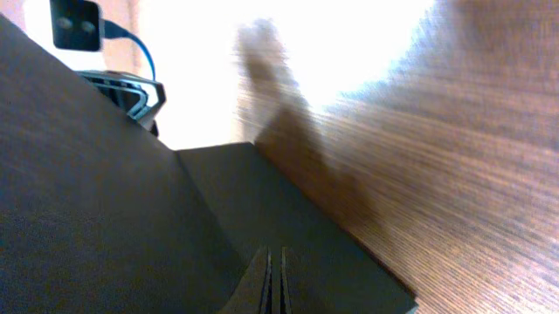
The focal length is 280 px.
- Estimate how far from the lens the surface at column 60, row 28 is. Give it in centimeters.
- It's about 22.0 centimeters away.
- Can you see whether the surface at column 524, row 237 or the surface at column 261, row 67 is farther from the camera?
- The surface at column 261, row 67 is more distant.
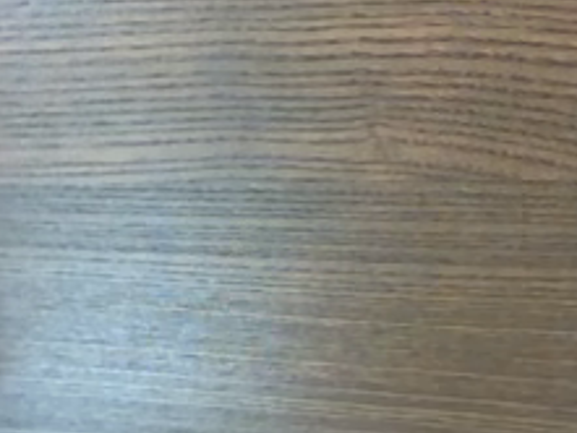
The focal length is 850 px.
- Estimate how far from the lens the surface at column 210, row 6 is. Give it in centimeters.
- It's about 19.7 centimeters away.
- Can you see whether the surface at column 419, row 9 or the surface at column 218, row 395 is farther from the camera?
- The surface at column 218, row 395 is more distant.
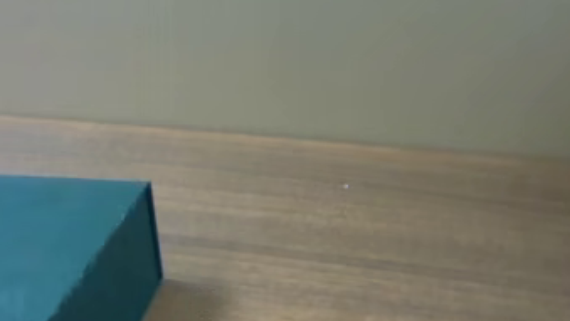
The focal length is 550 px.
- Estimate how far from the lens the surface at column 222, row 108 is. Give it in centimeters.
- It's about 65.3 centimeters away.
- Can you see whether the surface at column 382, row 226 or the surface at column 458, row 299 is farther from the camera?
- The surface at column 382, row 226 is more distant.
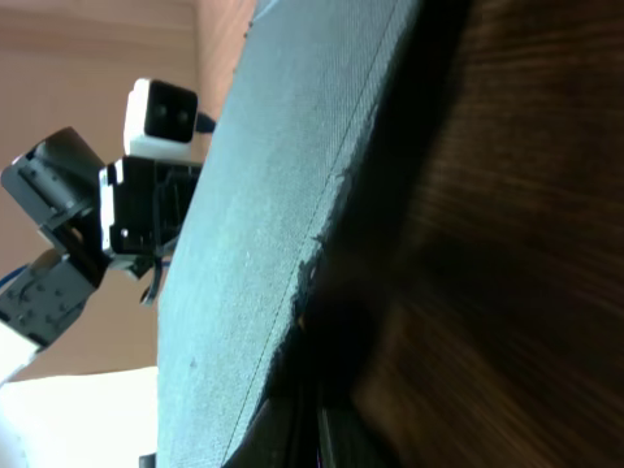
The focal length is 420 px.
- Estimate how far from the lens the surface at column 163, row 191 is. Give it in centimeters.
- It's about 28.7 centimeters away.
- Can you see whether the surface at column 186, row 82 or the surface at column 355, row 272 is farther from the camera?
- The surface at column 186, row 82 is more distant.
